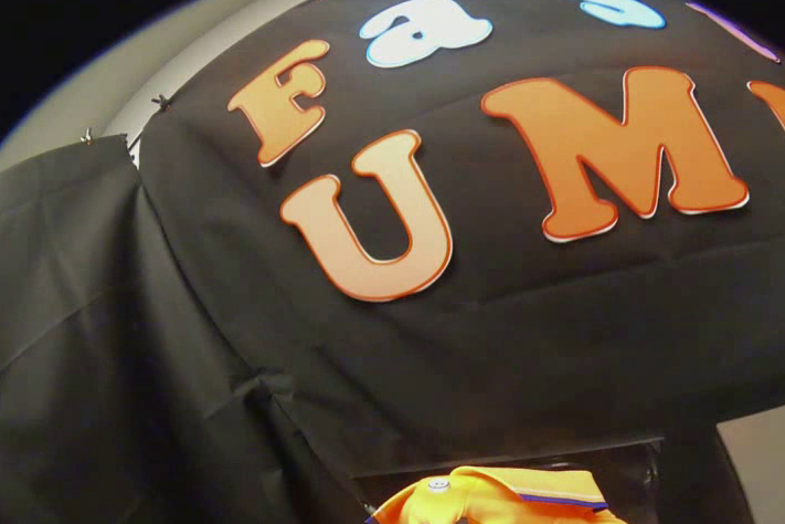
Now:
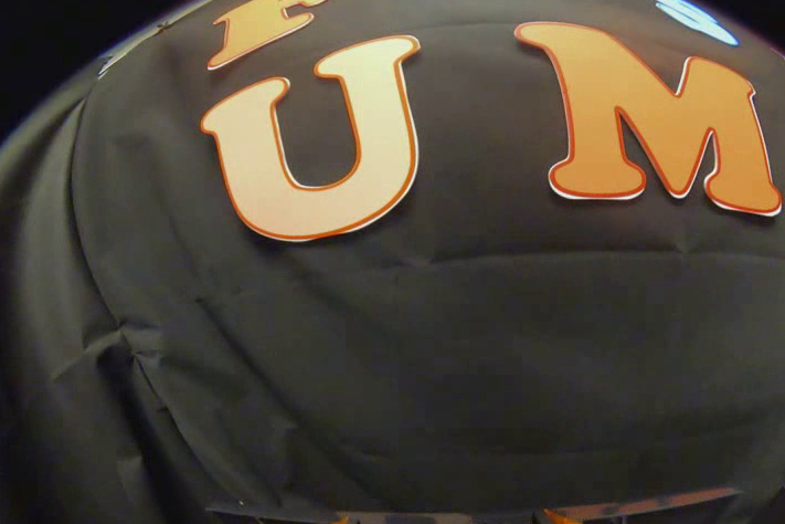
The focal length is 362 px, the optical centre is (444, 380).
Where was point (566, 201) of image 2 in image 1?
[562, 244]
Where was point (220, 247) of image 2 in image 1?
[325, 309]
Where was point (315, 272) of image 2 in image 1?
[401, 320]
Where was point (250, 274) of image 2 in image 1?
[352, 326]
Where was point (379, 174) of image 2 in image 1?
[427, 247]
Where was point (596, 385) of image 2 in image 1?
[626, 376]
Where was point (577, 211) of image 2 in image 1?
[573, 249]
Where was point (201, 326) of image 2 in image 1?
[320, 367]
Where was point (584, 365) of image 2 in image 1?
[612, 362]
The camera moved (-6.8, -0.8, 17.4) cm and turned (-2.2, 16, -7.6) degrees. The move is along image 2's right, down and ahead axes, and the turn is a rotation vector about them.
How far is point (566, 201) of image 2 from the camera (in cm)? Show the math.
Same point in image 1: (562, 244)
Lens distortion: too large to triangulate
Estimated depth: about 34.6 cm
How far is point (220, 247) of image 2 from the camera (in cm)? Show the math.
Same point in image 1: (325, 309)
Lens distortion: too large to triangulate
Estimated depth: about 43.4 cm
